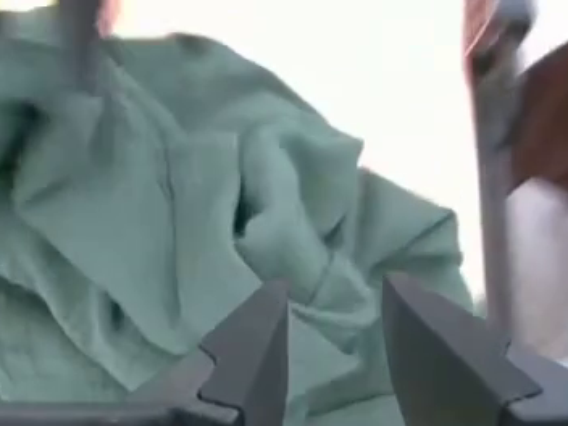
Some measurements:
Query: Checking: how far is the point at (x=376, y=7) from my camera right now?
a: 132 cm
b: 55 cm
c: 85 cm
d: 36 cm
Result: d
Query: Checking: how far is the point at (x=447, y=4) from my camera right now?
a: 36 cm
b: 65 cm
Result: a
Query: Checking: how far is the point at (x=116, y=312) from my camera right now?
a: 22 cm
b: 32 cm
Result: a
Query: Checking: how far is the point at (x=121, y=218) from my camera right now?
a: 37 cm
b: 21 cm
Result: b
Query: Checking: how far is the point at (x=475, y=297) from my camera right now?
a: 10 cm
b: 6 cm
c: 17 cm
d: 29 cm
Result: d
Query: Checking: how far is the point at (x=409, y=312) from my camera right now?
a: 5 cm
b: 9 cm
c: 3 cm
d: 2 cm
Result: b
Query: depth of the point at (x=333, y=37)
a: 35 cm
b: 9 cm
c: 69 cm
d: 18 cm
Result: a
